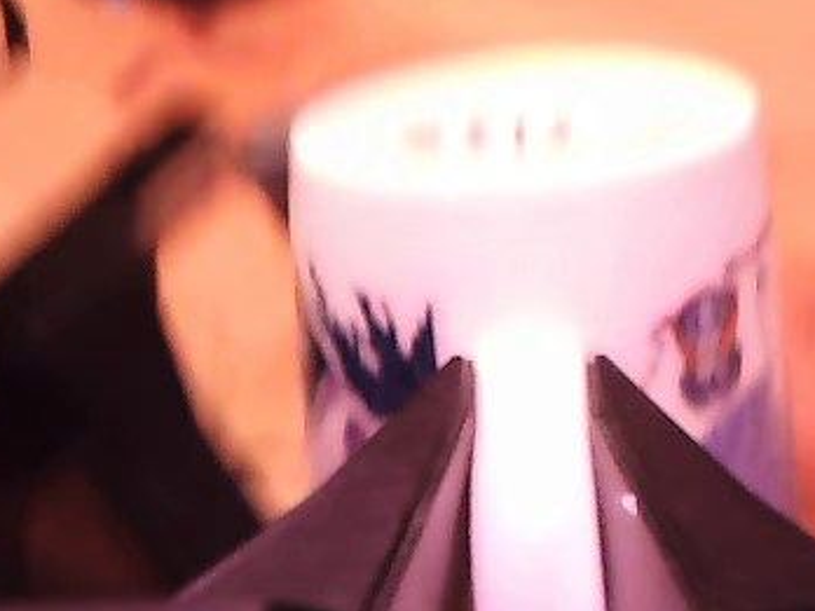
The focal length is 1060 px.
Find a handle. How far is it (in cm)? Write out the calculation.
Position in the image: (535, 532)
Endpoints: (472, 528), (596, 518)
Size in pixels = sqrt((596 - 472)^2 + (528 - 518)^2) = 124 px
Physical size ≈ 1.3 cm
Depth = focal length * physical size / size in pixels = 1060 * 1.3 / 124 = 11.1 cm
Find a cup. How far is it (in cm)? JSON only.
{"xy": [525, 211], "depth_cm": 13.4}
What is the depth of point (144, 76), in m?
0.45
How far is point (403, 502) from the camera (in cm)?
9.4
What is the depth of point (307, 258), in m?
0.15
